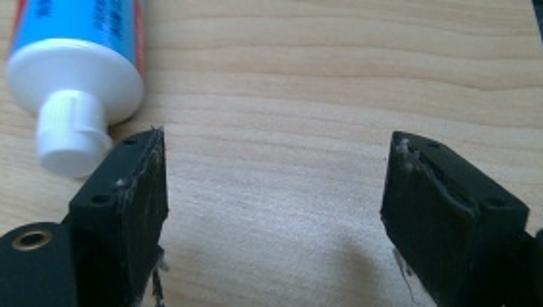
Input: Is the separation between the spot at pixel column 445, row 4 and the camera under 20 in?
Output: Yes
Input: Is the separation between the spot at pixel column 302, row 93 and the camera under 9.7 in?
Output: Yes
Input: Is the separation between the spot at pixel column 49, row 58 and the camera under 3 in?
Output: No
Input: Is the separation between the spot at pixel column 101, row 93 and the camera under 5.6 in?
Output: Yes
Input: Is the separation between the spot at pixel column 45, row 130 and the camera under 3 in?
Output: No
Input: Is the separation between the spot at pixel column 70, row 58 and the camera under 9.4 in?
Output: Yes
